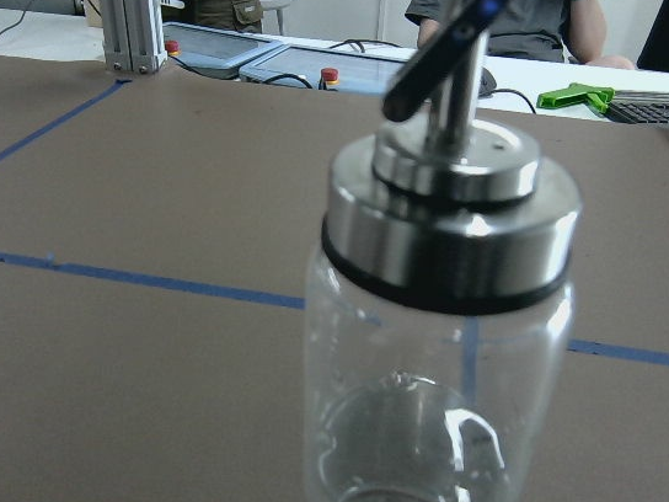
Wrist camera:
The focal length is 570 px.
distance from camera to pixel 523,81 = 110.0 cm.
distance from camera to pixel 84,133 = 53.9 cm.
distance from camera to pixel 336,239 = 11.4 cm.
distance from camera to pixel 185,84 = 67.8 cm.
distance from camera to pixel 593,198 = 48.3 cm.
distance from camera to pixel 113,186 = 45.2 cm.
